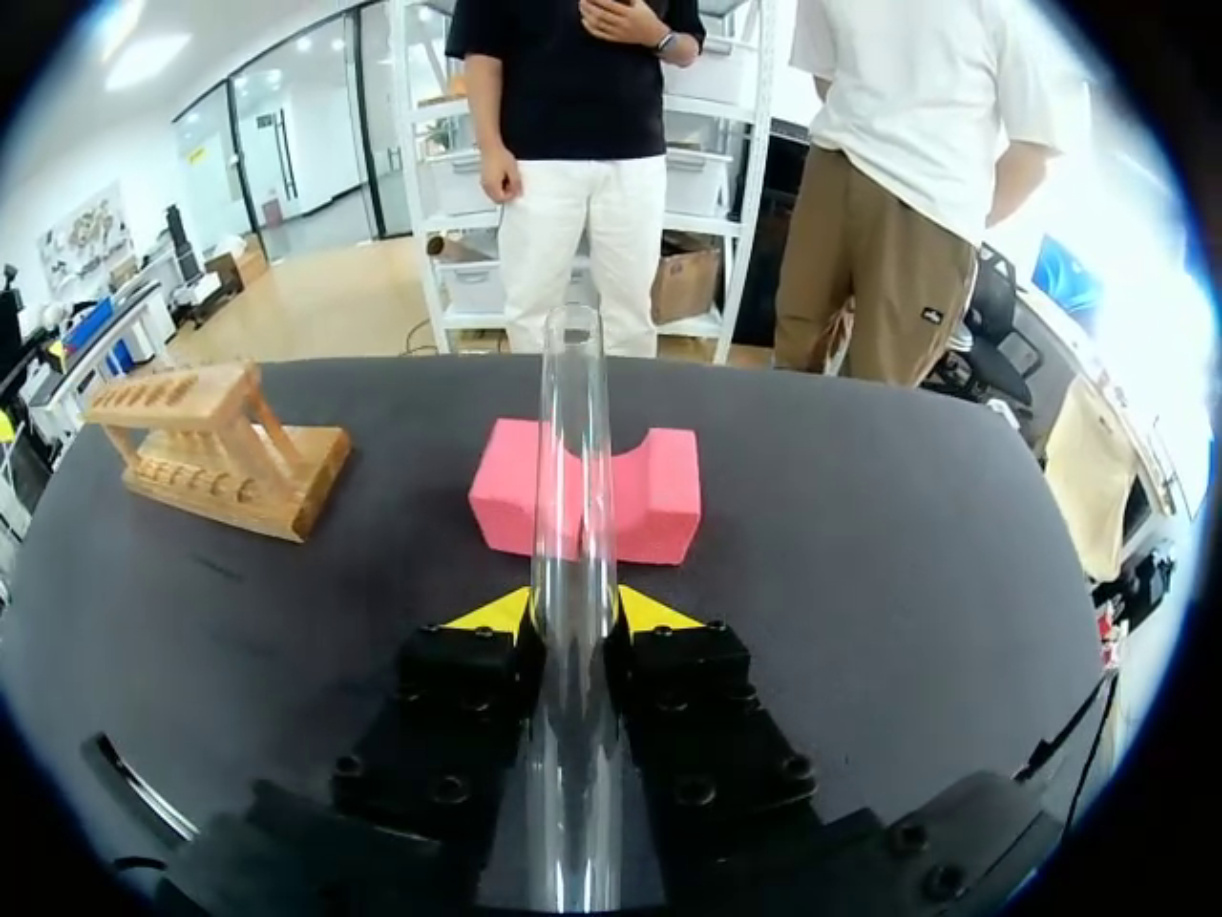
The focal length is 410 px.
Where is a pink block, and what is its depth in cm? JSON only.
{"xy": [659, 472], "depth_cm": 14.5}
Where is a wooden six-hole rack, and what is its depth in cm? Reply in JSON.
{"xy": [260, 476], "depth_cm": 14.6}
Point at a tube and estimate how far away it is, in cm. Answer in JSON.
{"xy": [575, 763], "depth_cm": 7.2}
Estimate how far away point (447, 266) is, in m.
1.285
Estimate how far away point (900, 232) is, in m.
0.422
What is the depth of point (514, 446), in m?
0.156
